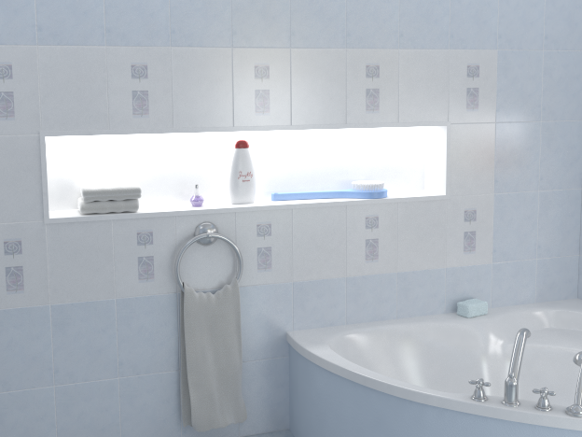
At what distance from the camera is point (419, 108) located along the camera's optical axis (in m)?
3.69

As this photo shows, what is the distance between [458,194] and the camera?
382 centimetres

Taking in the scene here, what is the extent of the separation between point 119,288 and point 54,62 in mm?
921

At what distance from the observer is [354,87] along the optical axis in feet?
11.7

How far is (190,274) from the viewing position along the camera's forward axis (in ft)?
11.3

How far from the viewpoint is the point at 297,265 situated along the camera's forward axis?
3.60 metres

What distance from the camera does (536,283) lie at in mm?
4043

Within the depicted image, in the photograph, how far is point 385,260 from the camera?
12.3 ft

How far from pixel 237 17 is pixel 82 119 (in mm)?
747

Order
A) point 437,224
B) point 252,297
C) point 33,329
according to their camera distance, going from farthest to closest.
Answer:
point 437,224
point 252,297
point 33,329

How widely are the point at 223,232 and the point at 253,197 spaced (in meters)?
0.23

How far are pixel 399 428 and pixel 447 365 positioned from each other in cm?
78

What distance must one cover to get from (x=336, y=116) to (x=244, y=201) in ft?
1.76

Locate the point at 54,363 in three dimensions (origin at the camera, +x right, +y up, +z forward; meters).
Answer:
(-0.94, -0.57, 3.30)

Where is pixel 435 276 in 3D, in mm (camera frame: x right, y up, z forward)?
(669, -270, 3839)

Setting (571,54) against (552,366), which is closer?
(552,366)

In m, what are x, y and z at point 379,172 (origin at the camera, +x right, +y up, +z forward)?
(0.41, 0.22, 3.88)

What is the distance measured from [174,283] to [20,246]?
0.63 meters

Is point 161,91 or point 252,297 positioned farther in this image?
point 252,297

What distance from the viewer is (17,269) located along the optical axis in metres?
3.20

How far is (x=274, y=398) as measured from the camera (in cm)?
365

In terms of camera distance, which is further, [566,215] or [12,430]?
[566,215]

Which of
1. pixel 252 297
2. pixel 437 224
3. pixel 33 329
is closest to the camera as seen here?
pixel 33 329
